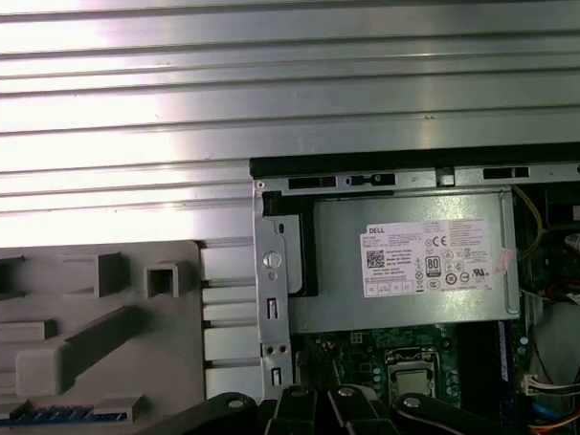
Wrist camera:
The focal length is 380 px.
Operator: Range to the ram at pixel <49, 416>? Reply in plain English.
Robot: It's about 0.347 m away.
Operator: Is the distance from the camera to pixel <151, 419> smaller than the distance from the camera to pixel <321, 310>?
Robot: No.
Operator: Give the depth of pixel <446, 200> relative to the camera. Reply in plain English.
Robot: Pixel <446, 200> sits about 0.224 m away.
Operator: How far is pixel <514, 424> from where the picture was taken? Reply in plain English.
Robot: It's about 0.338 m away.
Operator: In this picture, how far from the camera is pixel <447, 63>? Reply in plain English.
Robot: 0.387 m, roughly.
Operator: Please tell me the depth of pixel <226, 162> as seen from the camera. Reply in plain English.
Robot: Roughly 0.379 m from the viewpoint.
